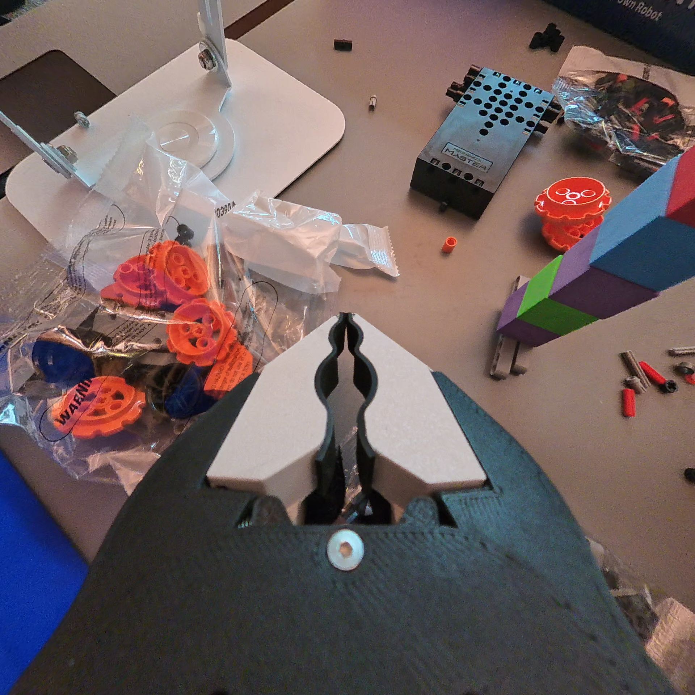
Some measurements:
**Question:** Measure the straight-line distance from the plain grey table located at (432, 338) to the surface at (662, 419).
**Answer:** 139 millimetres

**Question:** Distance from the surface at (650, 533) to the perforated black block located at (485, 139)?
**Answer:** 254 millimetres

**Question:** Camera-wise, the surface at (650, 533) or the surface at (485, 449), which is closer?
**Answer:** the surface at (485, 449)

